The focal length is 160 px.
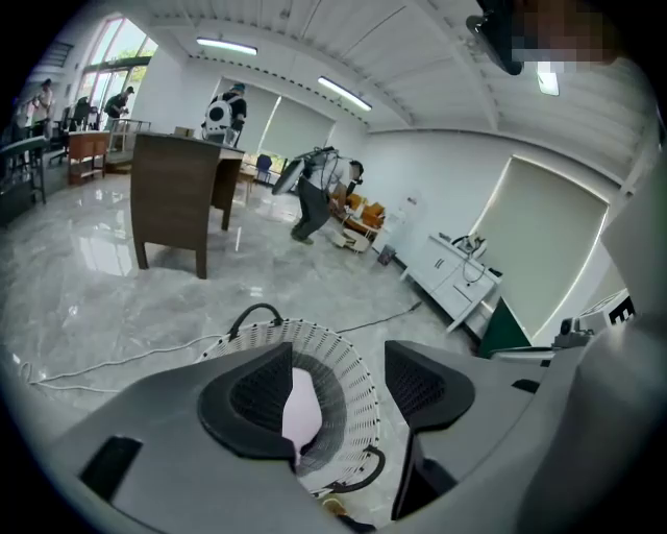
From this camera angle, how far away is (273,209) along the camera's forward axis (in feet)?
8.037

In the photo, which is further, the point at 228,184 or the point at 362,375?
the point at 228,184

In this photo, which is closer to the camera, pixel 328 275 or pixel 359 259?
pixel 328 275

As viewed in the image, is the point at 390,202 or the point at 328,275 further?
the point at 390,202

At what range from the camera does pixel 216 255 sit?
100.9 cm

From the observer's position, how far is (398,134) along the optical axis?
3027mm

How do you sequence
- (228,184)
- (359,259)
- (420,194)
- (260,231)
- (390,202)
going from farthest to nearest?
1. (390,202)
2. (420,194)
3. (359,259)
4. (260,231)
5. (228,184)

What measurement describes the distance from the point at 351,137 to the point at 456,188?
354.5 centimetres

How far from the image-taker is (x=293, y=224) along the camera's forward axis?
7.215 feet

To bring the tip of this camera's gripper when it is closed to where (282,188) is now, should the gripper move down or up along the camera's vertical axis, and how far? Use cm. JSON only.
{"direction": "up", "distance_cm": 79.7}

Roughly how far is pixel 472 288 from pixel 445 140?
2.723 metres

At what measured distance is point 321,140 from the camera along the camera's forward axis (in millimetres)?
3867

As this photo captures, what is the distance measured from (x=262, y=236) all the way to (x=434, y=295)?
6.880 ft

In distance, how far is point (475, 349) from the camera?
143.5 centimetres

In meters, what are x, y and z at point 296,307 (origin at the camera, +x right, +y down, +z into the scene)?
(-0.273, 0.263, 0.984)

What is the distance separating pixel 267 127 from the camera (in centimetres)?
317.1

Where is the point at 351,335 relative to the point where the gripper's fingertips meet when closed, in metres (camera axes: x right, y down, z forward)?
(0.077, 0.398, 0.873)

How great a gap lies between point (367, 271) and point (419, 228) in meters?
1.412

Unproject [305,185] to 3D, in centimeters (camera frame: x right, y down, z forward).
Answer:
(-33.0, -81.9, 146.4)

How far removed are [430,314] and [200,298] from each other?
2182mm

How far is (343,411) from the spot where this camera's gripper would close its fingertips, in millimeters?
443

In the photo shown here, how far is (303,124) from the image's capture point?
11.296 feet

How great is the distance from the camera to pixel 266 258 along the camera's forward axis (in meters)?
1.271

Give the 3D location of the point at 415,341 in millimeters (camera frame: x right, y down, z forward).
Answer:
(643, 632, 1180)

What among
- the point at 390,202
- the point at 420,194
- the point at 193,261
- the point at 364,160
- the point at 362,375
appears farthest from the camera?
the point at 364,160

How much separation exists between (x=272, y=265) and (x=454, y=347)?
6.373 ft

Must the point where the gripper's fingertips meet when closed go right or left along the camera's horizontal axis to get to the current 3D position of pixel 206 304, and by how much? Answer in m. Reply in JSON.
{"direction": "left", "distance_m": 0.712}
